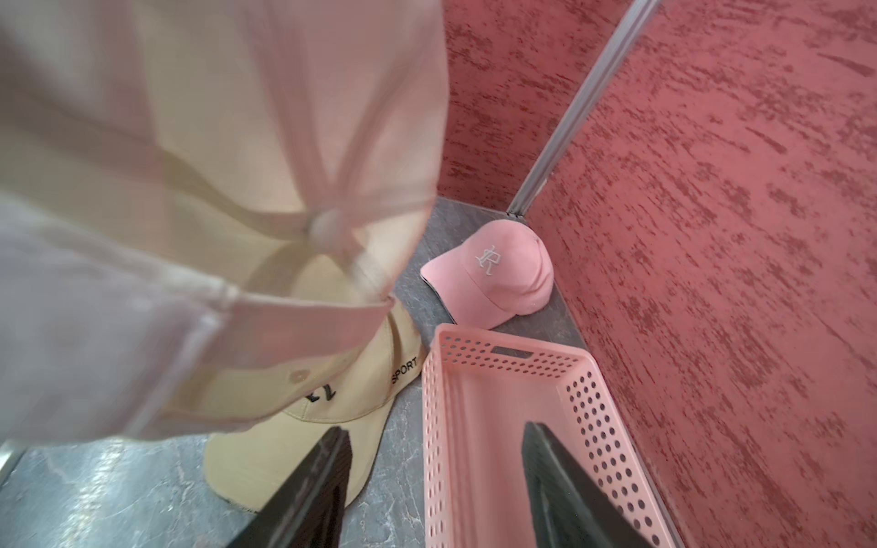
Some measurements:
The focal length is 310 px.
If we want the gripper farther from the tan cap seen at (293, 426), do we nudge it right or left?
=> right
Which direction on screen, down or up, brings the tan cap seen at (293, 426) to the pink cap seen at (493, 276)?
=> up
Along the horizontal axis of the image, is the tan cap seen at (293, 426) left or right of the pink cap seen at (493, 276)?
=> left
